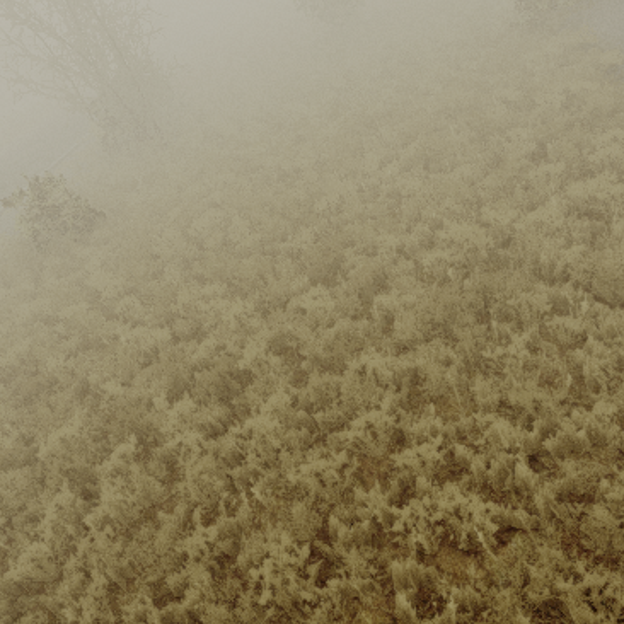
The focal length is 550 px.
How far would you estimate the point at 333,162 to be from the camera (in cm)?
1300

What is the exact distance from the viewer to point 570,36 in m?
13.0

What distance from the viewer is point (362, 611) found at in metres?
5.54

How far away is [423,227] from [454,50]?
9115 millimetres

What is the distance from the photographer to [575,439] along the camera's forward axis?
605 centimetres

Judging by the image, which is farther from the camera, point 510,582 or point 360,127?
point 360,127

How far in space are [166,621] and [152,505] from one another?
57.9 inches

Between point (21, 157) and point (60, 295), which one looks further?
point (21, 157)

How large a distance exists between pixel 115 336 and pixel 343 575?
6.20 meters

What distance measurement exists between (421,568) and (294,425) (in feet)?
7.10

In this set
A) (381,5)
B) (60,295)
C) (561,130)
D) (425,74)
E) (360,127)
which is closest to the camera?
(561,130)

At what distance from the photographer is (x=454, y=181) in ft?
33.5

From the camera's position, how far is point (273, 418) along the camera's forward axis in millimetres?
6928

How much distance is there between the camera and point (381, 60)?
62.3 feet

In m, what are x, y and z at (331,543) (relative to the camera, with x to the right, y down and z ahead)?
(0.12, 2.12, 5.70)

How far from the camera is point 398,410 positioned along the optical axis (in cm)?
685

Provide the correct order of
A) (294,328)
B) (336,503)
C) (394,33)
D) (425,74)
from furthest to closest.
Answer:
(394,33)
(425,74)
(294,328)
(336,503)

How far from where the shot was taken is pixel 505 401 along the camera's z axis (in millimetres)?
6815

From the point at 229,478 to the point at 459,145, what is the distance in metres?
7.82

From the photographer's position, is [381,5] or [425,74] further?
[381,5]

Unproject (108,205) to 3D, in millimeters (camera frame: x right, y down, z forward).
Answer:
(-6146, -3198, 15435)

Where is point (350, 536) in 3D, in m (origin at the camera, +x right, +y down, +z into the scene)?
(0.29, 2.03, 5.64)
